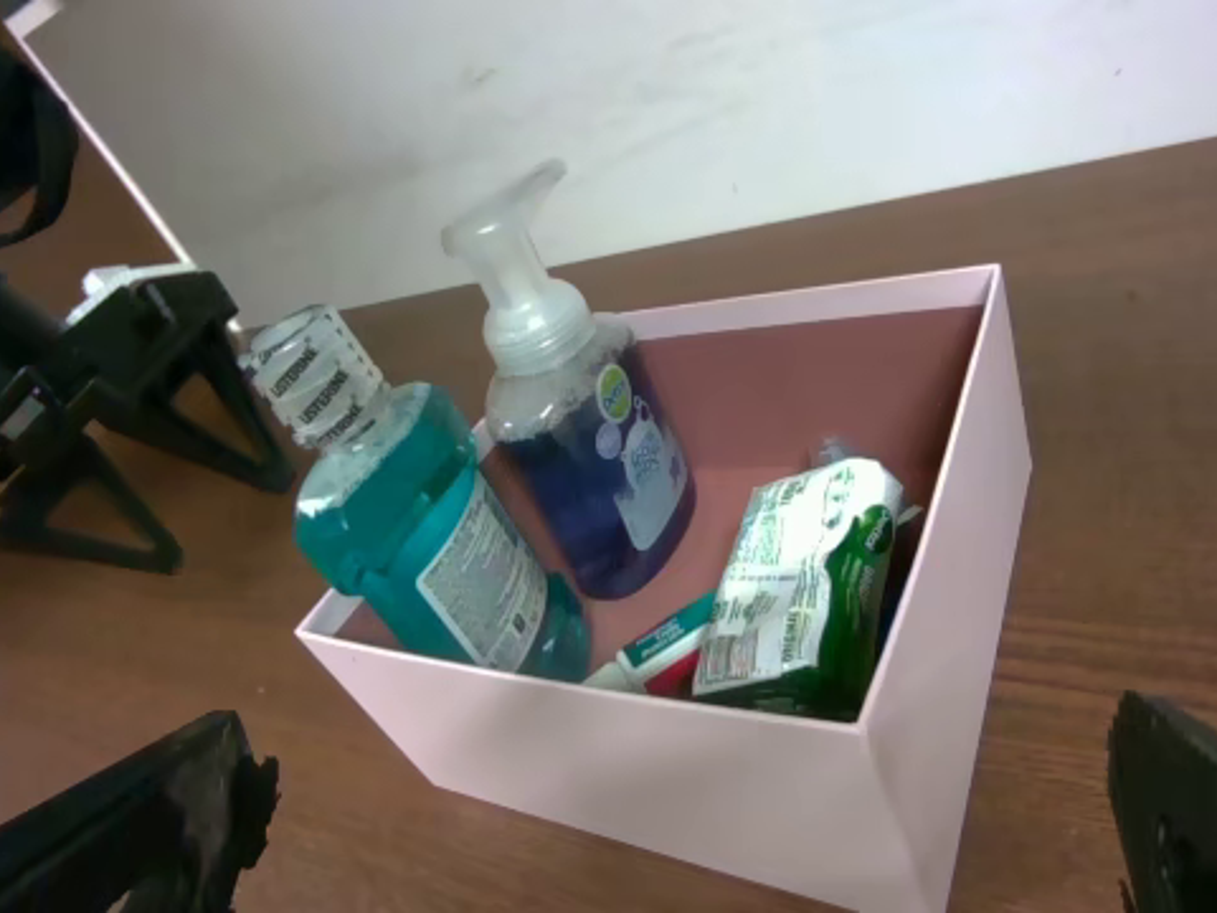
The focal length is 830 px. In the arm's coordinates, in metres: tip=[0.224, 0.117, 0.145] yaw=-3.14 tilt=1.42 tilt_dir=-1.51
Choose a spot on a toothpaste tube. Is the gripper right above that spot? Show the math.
Toothpaste tube: pixel (652, 663)
Where the gripper would land: below the picture
Offset right in the picture: about -0.053 m
Offset up in the picture: about 0.144 m
Picture right, in the arm's axes = (cos(yaw), sin(yaw)) = (cos(-3.14), sin(-3.14)) = (-1.000, -0.002)
Picture up, in the arm's axes = (-sin(yaw), cos(yaw)) = (0.002, -1.000)
Move = offset right * picture right + offset up * picture up = -0.053 * (-1.000, -0.002) + 0.144 * (0.002, -1.000) = (0.053, -0.144) m
New position = tip + move = (0.224, 0.117) + (0.053, -0.144) = (0.277, -0.027) m
Length of the move = sqrt(0.053^2 + (-0.144)^2) = 0.153 m
Lined up (within 0.02 m)? 0.153 >= 0.02, so no
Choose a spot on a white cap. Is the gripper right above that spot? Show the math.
White cap: pixel (541, 325)
Where the gripper would land: below the picture
Offset right in the picture: about -0.059 m
Offset up in the picture: about 0.225 m
Picture right, in the arm's axes = (cos(yaw), sin(yaw)) = (cos(-3.14), sin(-3.14)) = (-1.000, -0.002)
Picture up, in the arm's axes = (-sin(yaw), cos(yaw)) = (0.002, -1.000)
Move = offset right * picture right + offset up * picture up = -0.059 * (-1.000, -0.002) + 0.225 * (0.002, -1.000) = (0.059, -0.225) m
New position = tip + move = (0.224, 0.117) + (0.059, -0.225) = (0.283, -0.108) m
Length of the move = sqrt(0.059^2 + (-0.225)^2) = 0.233 m
Lined up (within 0.02 m)? 0.233 >= 0.02, so no
